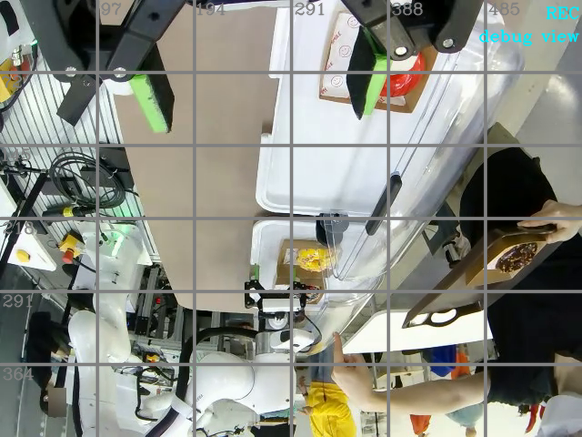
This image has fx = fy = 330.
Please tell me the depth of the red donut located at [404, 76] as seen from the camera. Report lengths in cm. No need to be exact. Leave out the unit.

40

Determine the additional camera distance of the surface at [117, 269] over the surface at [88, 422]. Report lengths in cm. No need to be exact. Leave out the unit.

34

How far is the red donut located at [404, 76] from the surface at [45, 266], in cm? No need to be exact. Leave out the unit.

133

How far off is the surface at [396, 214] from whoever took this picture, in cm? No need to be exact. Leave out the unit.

39

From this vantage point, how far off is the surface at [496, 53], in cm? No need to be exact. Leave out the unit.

26

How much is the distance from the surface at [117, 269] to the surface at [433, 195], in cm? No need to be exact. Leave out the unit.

89

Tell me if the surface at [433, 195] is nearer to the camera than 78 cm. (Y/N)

Y

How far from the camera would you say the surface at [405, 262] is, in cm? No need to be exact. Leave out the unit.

264

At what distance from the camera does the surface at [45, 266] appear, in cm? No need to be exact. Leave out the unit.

102

